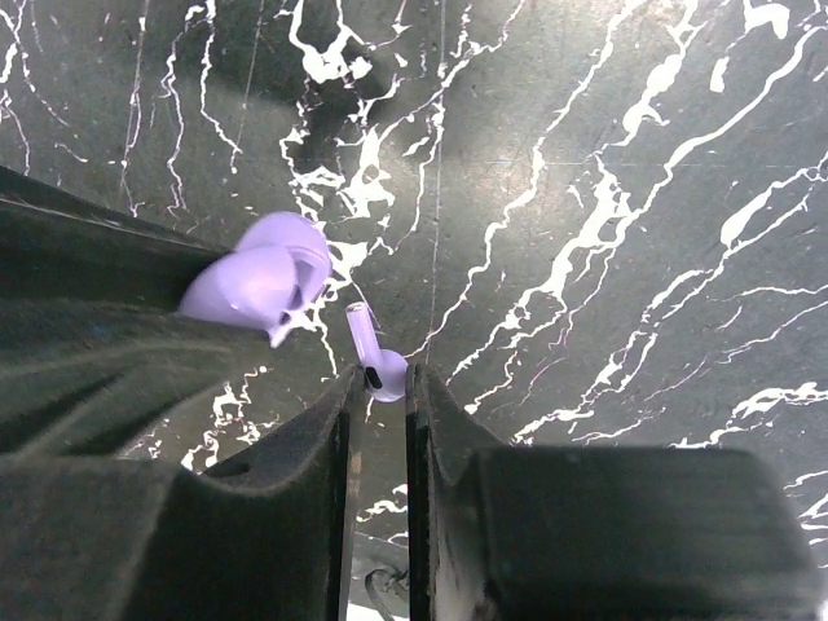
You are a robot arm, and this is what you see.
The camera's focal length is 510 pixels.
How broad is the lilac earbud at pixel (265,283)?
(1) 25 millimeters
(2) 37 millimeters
(1)

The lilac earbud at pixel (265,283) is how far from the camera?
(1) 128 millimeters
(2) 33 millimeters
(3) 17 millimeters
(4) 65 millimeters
(1)

